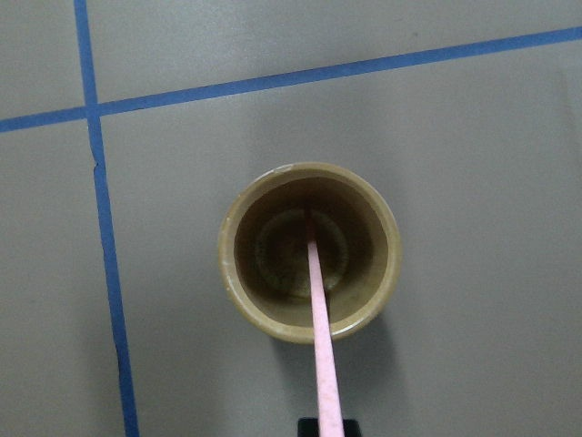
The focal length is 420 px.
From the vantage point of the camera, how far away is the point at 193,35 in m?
0.336

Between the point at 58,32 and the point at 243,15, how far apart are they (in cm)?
14.9

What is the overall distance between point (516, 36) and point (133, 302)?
0.364 metres

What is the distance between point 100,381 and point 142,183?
152 mm

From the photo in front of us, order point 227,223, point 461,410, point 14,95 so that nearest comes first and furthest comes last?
point 227,223 → point 461,410 → point 14,95

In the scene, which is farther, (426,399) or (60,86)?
(60,86)

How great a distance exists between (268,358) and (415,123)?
0.212 meters

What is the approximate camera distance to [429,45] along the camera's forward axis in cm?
33.4

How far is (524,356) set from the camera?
1.027 feet

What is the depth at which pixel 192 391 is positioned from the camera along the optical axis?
313mm

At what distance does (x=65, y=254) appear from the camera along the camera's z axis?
0.322 metres

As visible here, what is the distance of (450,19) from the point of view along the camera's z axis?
0.335 m

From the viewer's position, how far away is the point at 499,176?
324mm

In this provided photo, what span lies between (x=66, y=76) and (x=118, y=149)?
0.242ft

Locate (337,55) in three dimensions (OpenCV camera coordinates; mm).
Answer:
(36, -128, 334)

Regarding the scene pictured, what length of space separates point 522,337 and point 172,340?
0.262 meters

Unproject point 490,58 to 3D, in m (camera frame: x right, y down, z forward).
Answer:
(0.157, -0.125, 0.332)

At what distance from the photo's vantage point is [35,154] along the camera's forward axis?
1.077ft

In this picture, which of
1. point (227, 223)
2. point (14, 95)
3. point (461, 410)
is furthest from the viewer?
point (14, 95)

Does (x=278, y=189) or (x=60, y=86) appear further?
(x=60, y=86)

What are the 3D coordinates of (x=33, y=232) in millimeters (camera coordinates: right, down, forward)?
(-199, 12, 323)

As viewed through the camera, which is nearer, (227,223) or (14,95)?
(227,223)

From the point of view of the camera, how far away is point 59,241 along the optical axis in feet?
1.058
